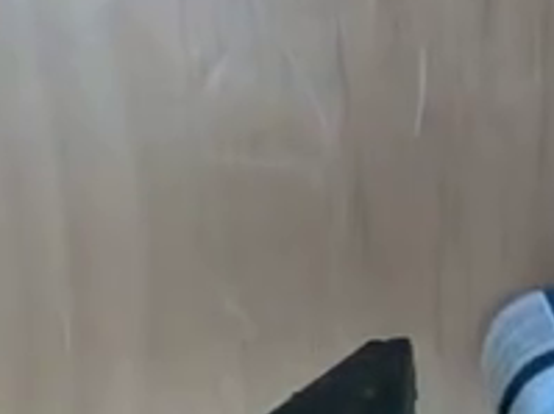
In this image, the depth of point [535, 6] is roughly 11 centimeters.
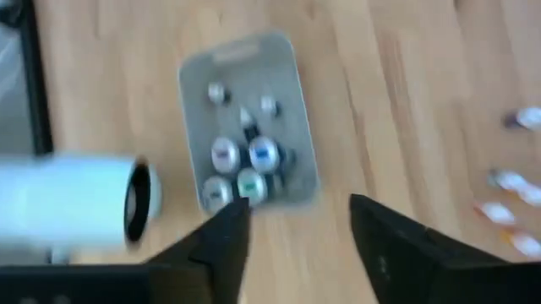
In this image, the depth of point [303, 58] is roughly 36 centimeters.
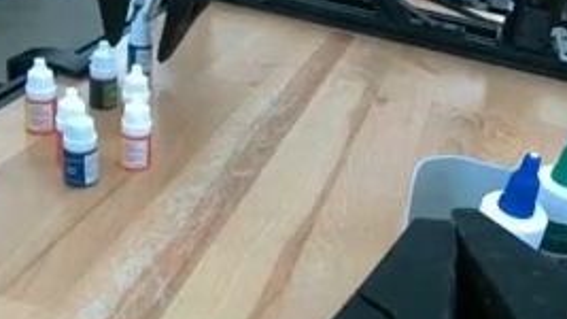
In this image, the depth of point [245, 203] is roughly 43 centimeters.
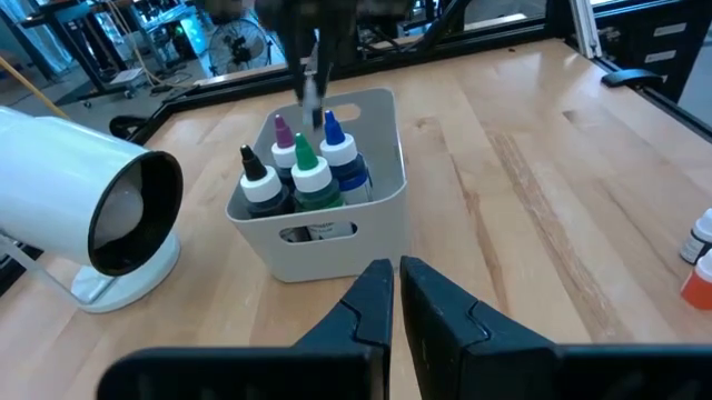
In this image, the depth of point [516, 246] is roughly 29 centimeters.
